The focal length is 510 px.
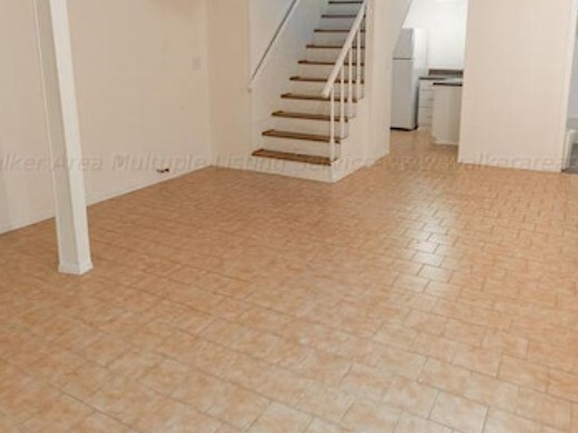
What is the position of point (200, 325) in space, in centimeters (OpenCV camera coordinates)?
(-48, 57, 281)

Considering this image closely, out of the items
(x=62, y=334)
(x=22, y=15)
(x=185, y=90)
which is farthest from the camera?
(x=185, y=90)

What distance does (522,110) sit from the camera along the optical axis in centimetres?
573

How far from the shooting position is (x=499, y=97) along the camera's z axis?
582 centimetres

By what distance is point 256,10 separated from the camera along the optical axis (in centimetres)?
561

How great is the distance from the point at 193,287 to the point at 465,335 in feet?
5.26

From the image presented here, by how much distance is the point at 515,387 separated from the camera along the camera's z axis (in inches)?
90.3

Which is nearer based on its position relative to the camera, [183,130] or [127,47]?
[127,47]

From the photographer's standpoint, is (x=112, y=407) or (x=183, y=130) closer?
(x=112, y=407)

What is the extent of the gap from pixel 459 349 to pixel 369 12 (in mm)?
4236

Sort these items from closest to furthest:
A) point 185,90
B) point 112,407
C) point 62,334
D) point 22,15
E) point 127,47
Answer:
point 112,407 < point 62,334 < point 22,15 < point 127,47 < point 185,90

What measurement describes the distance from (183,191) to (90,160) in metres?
0.97

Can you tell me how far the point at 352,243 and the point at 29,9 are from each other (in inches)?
124

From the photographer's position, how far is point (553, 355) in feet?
8.23

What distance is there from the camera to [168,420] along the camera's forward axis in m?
2.15

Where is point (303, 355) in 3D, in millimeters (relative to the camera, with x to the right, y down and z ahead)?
(69, 663, 2548)

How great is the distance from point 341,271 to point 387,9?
385 centimetres

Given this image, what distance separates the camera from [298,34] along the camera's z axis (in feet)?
21.5

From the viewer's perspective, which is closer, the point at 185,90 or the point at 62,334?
the point at 62,334

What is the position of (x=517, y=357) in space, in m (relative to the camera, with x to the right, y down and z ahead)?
(1.09, 0.66, 2.50)

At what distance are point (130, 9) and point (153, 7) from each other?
333 millimetres

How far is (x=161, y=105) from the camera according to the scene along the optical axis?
17.6ft

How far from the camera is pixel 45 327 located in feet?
9.22
